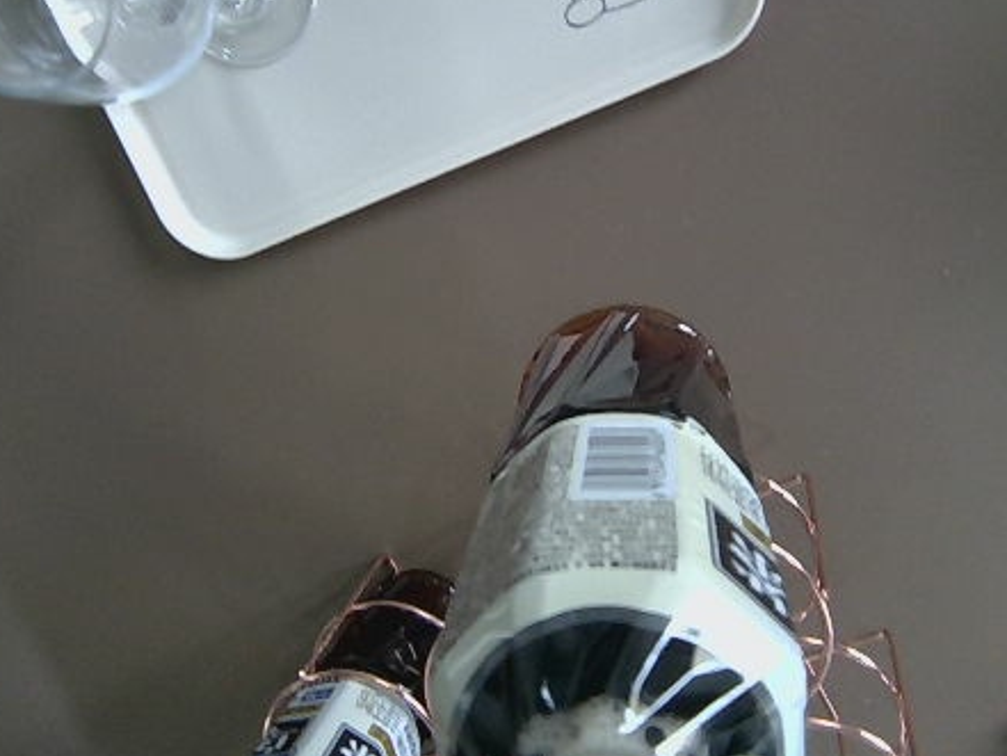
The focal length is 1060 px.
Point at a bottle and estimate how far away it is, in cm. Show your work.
Location: (654, 531)
Edges: (464, 566), (775, 566)
Span in pixels = 775 − 464 = 311 px
Actual span ≈ 5.7 cm
Depth = focal length × actual span ÷ span in pixels = 1060 × 5.7 ÷ 311 = 19.4 cm
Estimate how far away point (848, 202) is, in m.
0.49
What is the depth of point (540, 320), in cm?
51.9
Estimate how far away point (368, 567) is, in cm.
56.3
